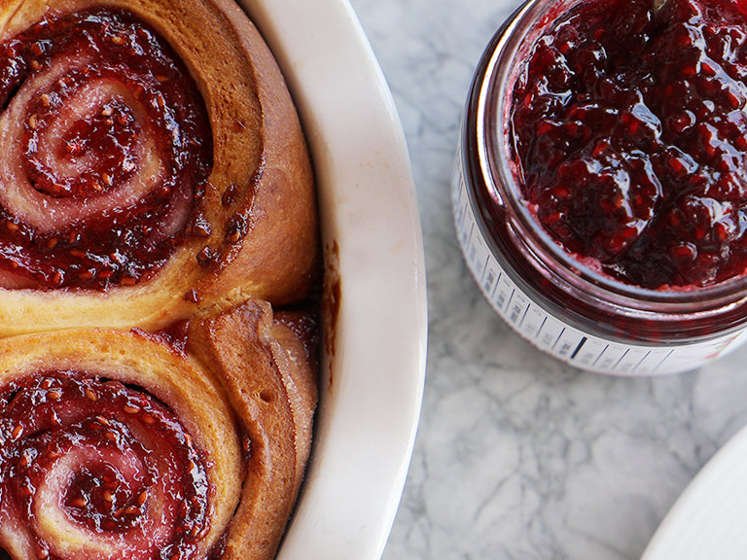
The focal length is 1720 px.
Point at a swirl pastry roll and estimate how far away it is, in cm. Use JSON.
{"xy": [109, 159], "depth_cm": 33.0}
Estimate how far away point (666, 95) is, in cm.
32.5
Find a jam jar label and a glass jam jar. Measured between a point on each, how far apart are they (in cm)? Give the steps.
Jam jar label: at (564, 331), depth ≈ 35.6 cm
Glass jam jar: at (653, 162), depth ≈ 32.4 cm
Gap across the image ≈ 3.7 cm
Depth gap = 35.6 - 32.4 = 3.2 cm
Total distance = √(gap across the image² + depth gap²) = √(3.7² + 3.2²) = 4.9 cm
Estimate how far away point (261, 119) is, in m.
0.330
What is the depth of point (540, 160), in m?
0.333
